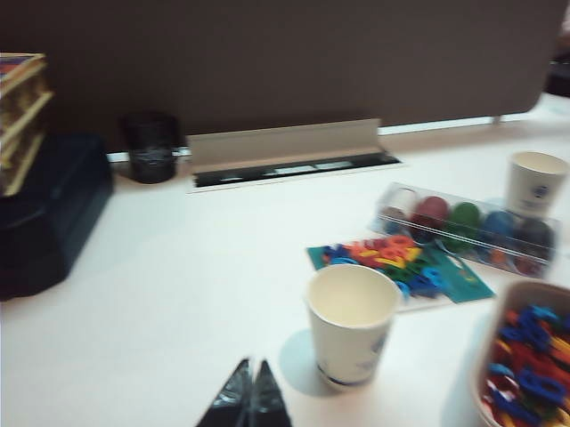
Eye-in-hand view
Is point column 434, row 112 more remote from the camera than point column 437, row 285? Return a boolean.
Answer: True
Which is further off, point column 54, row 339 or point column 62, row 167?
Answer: point column 62, row 167
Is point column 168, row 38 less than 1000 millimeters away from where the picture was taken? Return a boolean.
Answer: True
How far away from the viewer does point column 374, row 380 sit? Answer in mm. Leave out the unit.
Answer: 349
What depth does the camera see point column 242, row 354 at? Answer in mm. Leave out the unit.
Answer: 372
